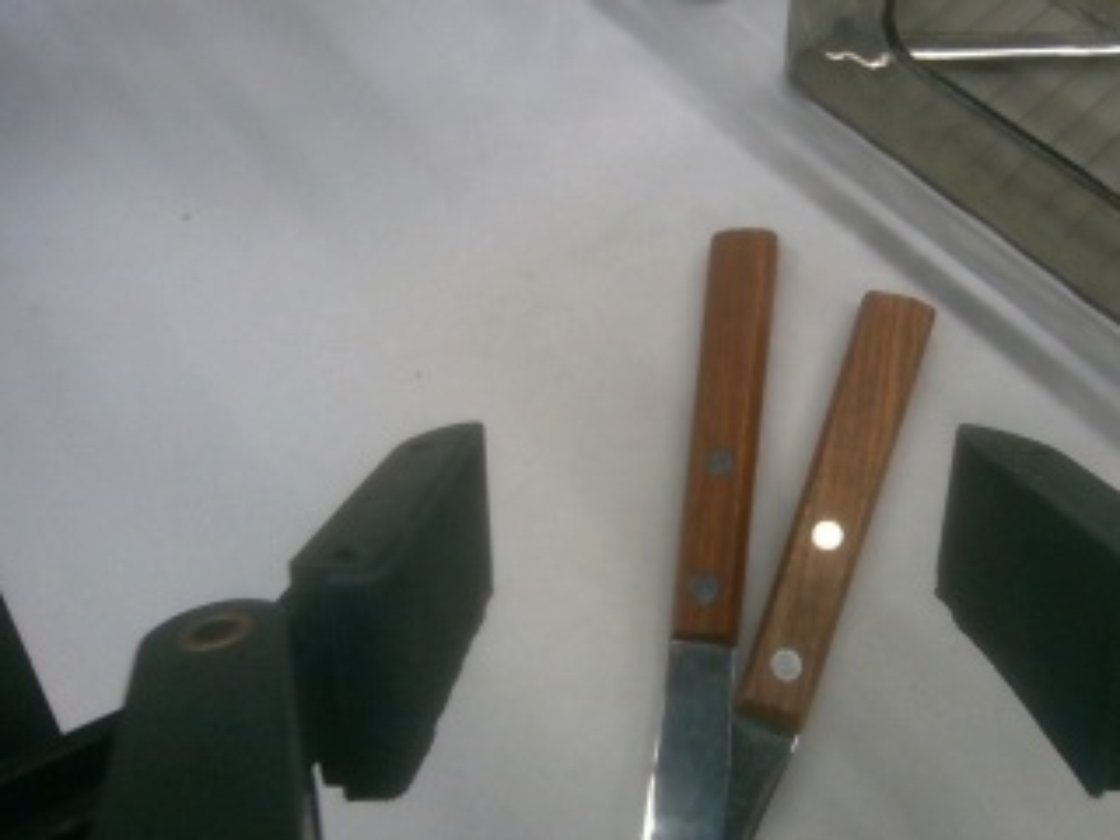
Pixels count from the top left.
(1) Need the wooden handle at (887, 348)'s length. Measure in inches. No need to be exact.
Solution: 4 in
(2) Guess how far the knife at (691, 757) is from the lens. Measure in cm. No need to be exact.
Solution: 14 cm
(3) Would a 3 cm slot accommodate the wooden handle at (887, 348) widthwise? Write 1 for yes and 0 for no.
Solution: 1
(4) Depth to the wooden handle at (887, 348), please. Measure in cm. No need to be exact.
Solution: 17 cm
